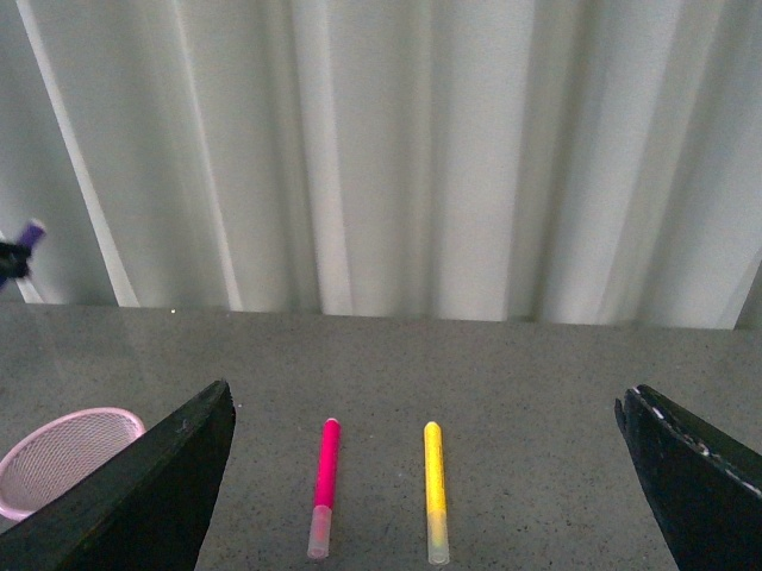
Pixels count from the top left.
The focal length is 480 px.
Would the pink pen at pixel (331,431) remain out ahead of the end effector after it moves 20 cm forward? Yes or no?
Answer:
yes
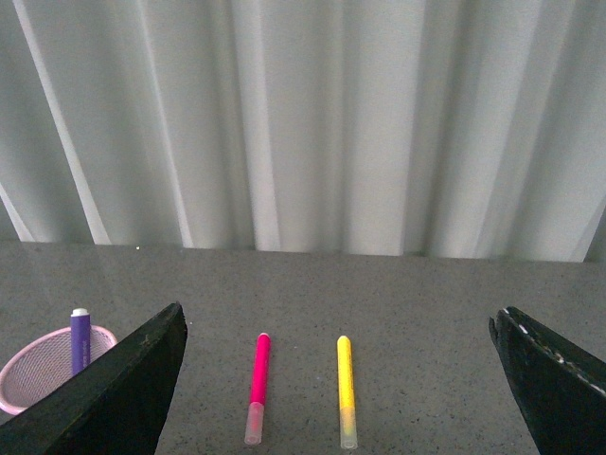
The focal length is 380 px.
Would the purple pen at pixel (80,318) remain out ahead of the end effector after it moves 10 cm forward? Yes or no?
Answer:
yes
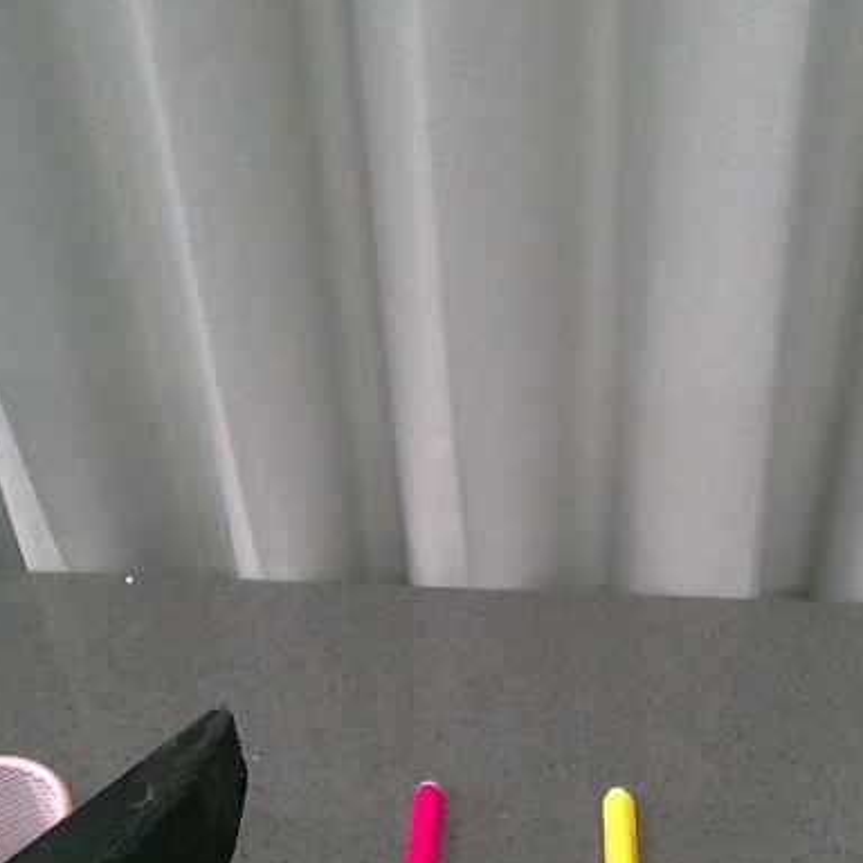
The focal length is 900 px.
Would the pink pen at pixel (428,801) remain out ahead of the end effector after it moves 10 cm forward? Yes or no?
Answer:
yes
